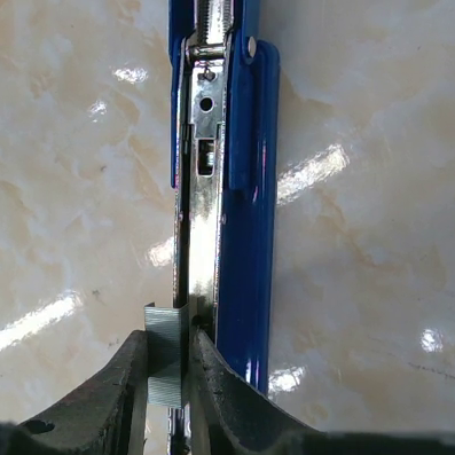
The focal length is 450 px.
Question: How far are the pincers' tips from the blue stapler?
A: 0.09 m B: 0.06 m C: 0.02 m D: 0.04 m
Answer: A

